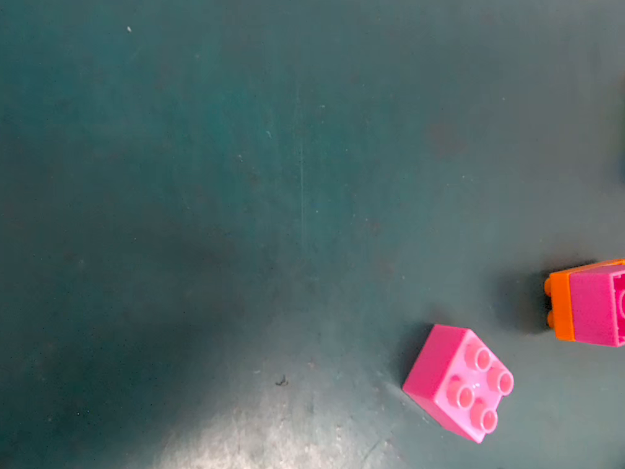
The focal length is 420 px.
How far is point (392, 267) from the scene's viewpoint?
0.169m

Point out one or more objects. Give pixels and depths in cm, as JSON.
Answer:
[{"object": "loose magenta brick", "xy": [459, 381], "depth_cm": 15.8}]

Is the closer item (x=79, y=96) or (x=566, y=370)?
(x=79, y=96)

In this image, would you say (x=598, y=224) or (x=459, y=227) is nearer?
(x=459, y=227)

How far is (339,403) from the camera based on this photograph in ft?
0.498

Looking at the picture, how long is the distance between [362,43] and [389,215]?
2.53 inches

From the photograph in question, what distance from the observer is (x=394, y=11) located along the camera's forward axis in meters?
0.179

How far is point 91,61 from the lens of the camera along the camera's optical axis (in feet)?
0.399

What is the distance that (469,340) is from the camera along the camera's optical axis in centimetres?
16.2

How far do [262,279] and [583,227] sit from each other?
188mm

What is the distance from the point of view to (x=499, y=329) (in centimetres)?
19.5

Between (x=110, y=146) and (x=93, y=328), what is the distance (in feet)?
0.164

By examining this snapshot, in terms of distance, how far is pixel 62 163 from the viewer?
0.116 m

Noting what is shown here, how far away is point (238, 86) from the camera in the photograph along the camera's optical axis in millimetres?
143

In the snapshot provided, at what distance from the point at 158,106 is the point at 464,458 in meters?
0.180

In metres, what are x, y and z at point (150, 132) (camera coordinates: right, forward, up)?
(-0.050, 0.128, 0.029)

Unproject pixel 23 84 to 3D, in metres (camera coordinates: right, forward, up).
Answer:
(-0.079, 0.113, 0.038)

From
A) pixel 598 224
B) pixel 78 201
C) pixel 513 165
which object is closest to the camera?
pixel 78 201
